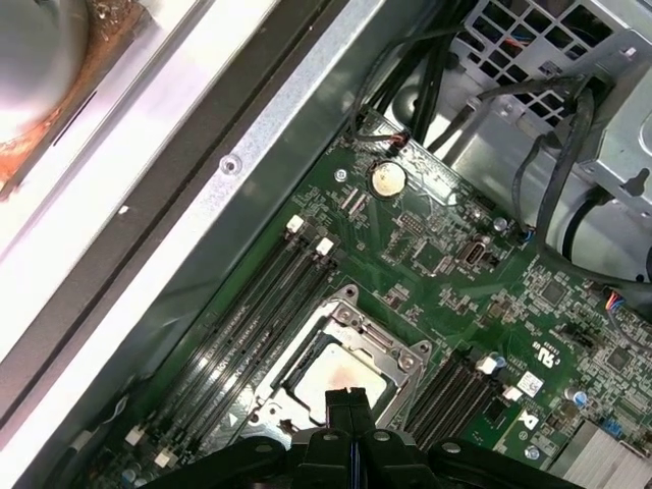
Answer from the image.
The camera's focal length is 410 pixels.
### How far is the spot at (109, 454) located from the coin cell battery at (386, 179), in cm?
About 23.0 cm.

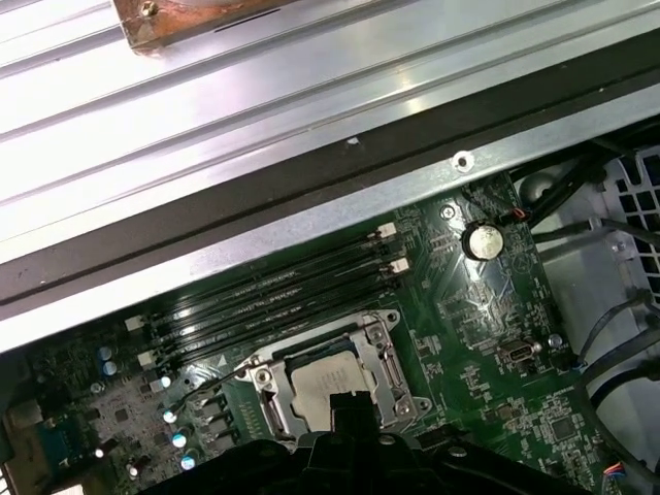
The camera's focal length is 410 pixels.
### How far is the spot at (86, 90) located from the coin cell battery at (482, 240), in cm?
About 26.3 cm.

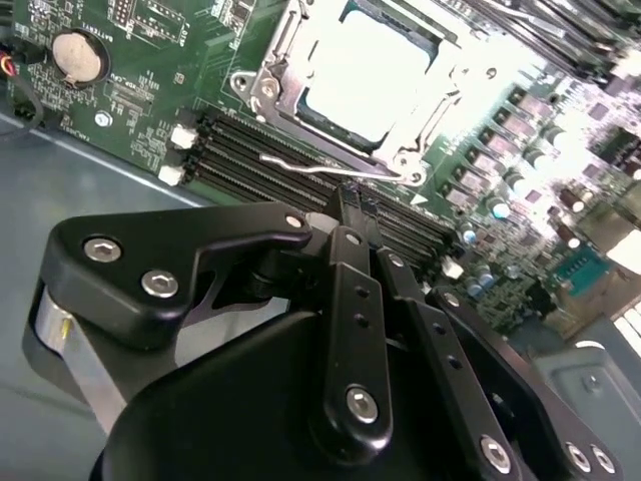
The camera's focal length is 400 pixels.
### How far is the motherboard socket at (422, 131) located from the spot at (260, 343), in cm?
About 13.8 cm.

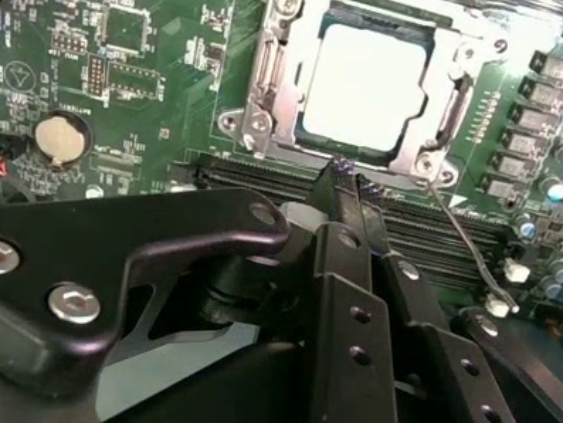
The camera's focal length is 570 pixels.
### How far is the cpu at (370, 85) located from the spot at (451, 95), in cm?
About 3.2 cm.

